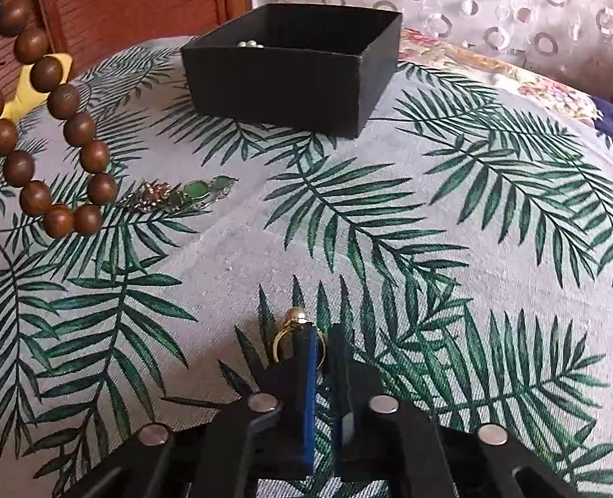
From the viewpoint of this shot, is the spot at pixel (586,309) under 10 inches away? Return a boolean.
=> true
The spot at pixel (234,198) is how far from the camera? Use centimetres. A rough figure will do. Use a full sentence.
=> Seen from the camera, the spot at pixel (234,198) lies at a depth of 18 centimetres.
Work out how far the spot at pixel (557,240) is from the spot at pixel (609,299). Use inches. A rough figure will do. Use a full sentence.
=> The real-world distance between the spot at pixel (557,240) and the spot at pixel (609,299) is approximately 2 inches.
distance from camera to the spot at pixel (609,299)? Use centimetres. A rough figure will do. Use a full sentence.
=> The spot at pixel (609,299) sits 13 centimetres from the camera.
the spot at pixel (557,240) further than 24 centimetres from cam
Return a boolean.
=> false
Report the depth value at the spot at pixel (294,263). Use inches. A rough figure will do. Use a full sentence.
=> The spot at pixel (294,263) appears at a camera distance of 6 inches.
